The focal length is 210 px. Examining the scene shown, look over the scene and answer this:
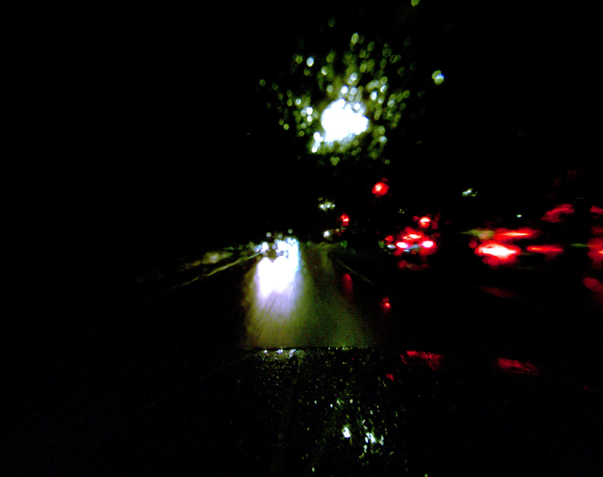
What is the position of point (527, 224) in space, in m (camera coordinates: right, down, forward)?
(53.30, -3.97, 50.32)

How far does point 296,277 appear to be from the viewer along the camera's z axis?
872 cm

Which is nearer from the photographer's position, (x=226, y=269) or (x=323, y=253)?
(x=226, y=269)

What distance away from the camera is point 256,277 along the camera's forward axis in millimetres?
9190

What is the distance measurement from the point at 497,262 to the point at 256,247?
2303 centimetres

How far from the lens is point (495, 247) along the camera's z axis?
6288 millimetres

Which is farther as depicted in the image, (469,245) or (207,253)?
(207,253)

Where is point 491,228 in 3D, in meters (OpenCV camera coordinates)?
(51.42, -3.47, 57.65)

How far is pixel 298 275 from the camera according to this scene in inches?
365

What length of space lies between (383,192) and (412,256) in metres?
11.9

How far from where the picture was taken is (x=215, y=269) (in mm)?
11153

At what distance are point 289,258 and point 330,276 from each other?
8.71 metres

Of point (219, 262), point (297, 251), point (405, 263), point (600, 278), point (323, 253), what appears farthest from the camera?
point (297, 251)

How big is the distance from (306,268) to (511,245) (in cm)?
768

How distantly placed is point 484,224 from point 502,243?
71498 mm

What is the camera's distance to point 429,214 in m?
22.8

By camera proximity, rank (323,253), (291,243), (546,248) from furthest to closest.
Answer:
(291,243)
(323,253)
(546,248)

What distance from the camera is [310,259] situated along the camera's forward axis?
15081 millimetres

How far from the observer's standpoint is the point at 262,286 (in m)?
7.41

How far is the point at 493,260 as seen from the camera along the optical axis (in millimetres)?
6081

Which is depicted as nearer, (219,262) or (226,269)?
(226,269)

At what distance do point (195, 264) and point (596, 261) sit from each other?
48.4 feet

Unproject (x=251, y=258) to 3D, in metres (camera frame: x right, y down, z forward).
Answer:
(-4.30, 1.51, 17.95)
